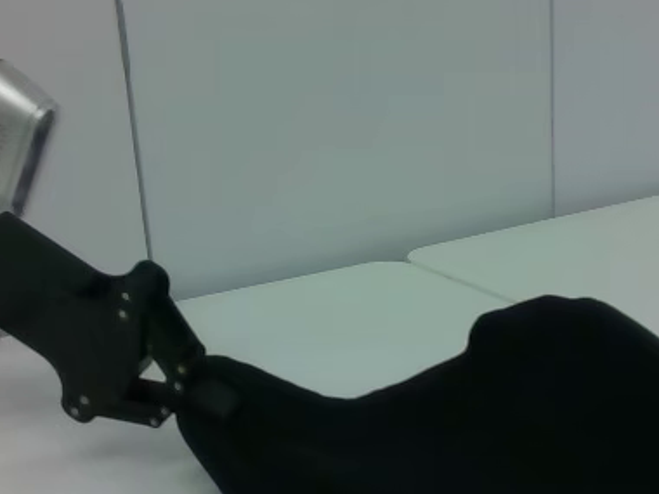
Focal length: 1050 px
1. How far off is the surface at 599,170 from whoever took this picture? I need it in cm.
100 centimeters
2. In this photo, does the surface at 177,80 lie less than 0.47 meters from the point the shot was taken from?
no
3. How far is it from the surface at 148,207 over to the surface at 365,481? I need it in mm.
379 millimeters
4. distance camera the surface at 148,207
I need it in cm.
80 centimeters
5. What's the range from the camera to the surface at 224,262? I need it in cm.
84 centimeters
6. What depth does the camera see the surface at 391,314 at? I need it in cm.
74 centimeters
